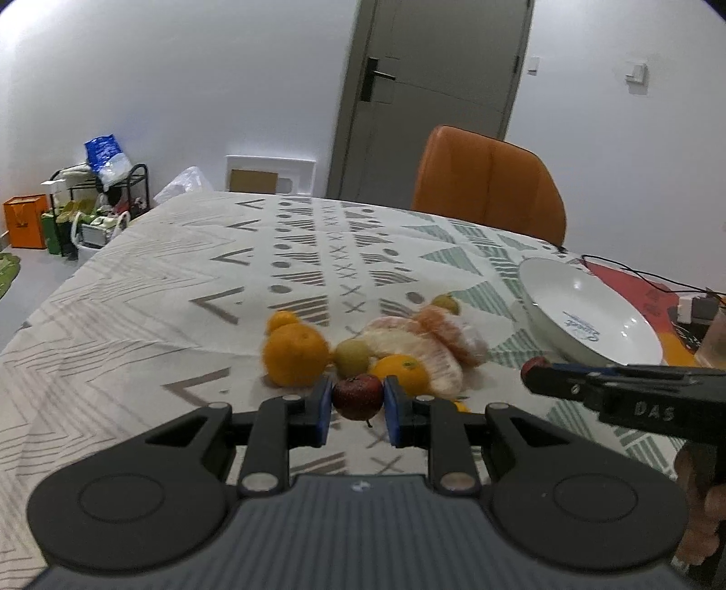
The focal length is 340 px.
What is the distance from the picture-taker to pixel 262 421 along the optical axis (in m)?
0.09

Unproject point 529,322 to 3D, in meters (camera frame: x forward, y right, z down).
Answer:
(0.314, 0.173, 0.019)

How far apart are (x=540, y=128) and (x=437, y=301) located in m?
1.44

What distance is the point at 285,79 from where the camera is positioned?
1284 mm

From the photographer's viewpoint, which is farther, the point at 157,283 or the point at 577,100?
the point at 577,100

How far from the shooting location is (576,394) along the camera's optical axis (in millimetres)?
143

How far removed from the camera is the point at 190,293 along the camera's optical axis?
0.25 meters

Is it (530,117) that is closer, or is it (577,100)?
(577,100)

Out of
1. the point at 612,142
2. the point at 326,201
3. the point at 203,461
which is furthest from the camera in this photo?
the point at 612,142

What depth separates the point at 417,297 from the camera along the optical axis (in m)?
0.31

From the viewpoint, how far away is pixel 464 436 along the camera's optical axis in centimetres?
7.8

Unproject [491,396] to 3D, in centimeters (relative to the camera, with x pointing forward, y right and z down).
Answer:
(22.5, 9.4, 6.7)

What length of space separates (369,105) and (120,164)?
1.27 metres

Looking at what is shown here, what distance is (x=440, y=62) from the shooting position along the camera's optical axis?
4.224 ft

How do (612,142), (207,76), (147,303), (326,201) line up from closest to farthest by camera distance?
(147,303) < (326,201) < (612,142) < (207,76)

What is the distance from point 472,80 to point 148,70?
1.61 m

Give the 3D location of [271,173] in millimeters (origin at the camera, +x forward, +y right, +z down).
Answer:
(1492, -426, -622)

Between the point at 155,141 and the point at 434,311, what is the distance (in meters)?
1.75

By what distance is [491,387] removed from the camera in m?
0.23

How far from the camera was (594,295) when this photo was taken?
36.1 cm

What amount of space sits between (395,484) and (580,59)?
62.37 inches

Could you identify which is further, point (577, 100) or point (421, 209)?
point (577, 100)

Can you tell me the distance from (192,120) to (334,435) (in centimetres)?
169.2
